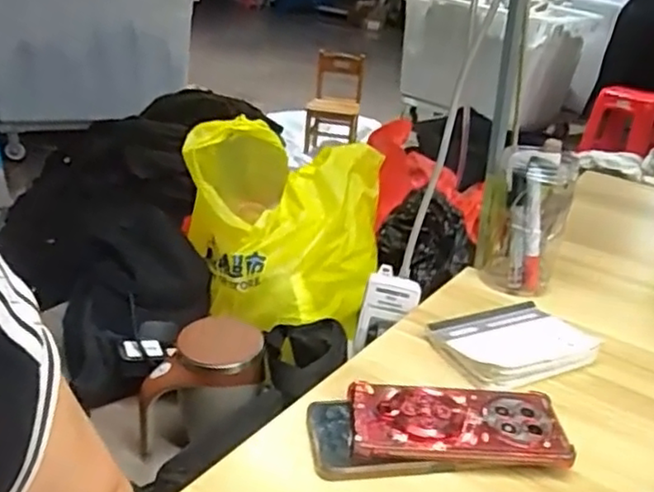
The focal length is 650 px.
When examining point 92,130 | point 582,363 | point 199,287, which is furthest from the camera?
point 92,130

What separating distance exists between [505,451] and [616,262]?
43.6 centimetres

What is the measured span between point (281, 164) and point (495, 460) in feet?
1.83

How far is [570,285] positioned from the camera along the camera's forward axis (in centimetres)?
76.6

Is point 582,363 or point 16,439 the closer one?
point 16,439

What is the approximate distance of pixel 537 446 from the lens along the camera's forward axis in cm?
47.6

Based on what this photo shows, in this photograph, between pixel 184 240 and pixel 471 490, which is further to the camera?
pixel 184 240

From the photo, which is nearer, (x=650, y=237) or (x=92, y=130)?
(x=650, y=237)

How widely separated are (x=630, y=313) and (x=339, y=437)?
40.6 centimetres

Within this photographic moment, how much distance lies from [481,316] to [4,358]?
493 mm

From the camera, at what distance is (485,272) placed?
752 mm

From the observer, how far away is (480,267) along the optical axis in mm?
762

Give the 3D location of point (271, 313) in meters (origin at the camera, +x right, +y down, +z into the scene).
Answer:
(-0.064, 0.078, 0.743)

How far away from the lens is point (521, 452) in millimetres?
475

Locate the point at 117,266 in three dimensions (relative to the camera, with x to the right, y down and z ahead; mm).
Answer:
(-259, 26, 810)

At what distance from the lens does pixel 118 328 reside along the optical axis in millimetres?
779

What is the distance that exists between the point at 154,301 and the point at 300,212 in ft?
0.69

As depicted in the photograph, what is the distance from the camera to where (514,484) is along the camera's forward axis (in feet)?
1.53

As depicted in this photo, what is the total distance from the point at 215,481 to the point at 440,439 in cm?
16.4

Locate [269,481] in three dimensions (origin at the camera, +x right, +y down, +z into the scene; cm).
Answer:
(-4.1, 16.7, 45.7)

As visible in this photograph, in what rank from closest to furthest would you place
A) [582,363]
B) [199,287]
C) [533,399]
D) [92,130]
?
[533,399], [582,363], [199,287], [92,130]

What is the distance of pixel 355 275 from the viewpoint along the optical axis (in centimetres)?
82.3

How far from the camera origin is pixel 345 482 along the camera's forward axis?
456 millimetres
